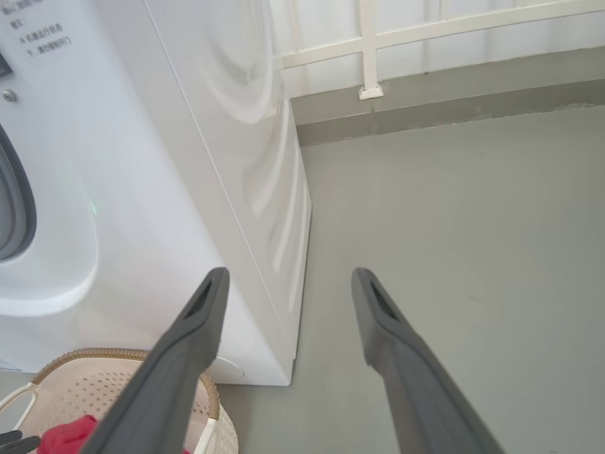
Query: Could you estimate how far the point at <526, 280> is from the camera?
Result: Close to 50 cm.
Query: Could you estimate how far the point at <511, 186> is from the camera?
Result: Close to 67 cm.
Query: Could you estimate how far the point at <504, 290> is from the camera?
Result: Close to 50 cm.
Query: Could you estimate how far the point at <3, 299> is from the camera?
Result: Close to 35 cm.
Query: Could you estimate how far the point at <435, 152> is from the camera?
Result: Close to 83 cm.
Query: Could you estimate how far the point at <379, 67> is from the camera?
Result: Close to 103 cm.
